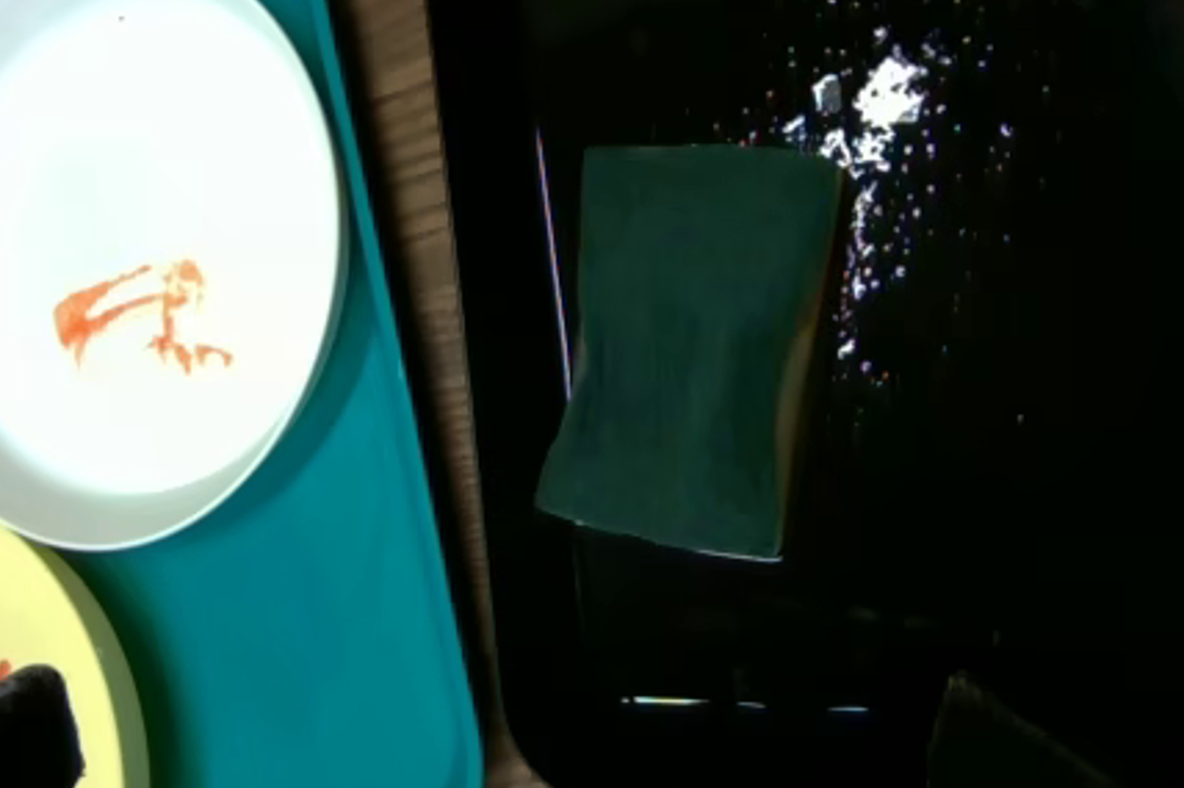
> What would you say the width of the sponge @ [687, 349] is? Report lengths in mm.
That'd be about 52 millimetres.
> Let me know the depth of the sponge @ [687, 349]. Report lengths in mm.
201 millimetres, roughly.
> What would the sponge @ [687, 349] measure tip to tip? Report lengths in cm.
It measures roughly 9.0 centimetres.
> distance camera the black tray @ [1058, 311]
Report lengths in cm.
Estimated at 19.7 centimetres.
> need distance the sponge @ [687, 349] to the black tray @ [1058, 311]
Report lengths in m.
roughly 0.082 metres
